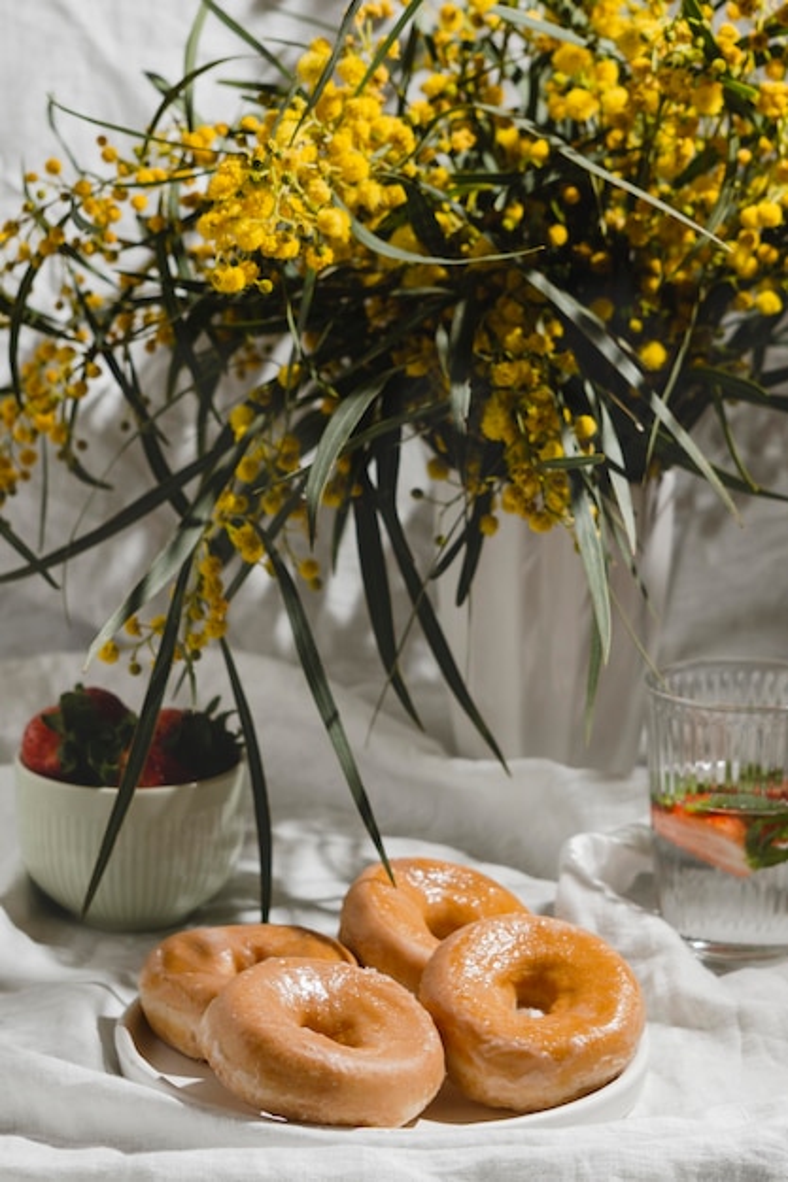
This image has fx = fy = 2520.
[request] Depth estimate for the surface at (426,293), please. Measure in mm. Roughly is fine.
[reply] roughly 1067 millimetres
[request] camera to the white plate distance pls
Measure in mm. Roughly is fine.
[reply] roughly 928 millimetres
[request] Who's closer to the camera, the glazed donut at (324,1045) or the red strawberry at (80,737)?
[reply] the glazed donut
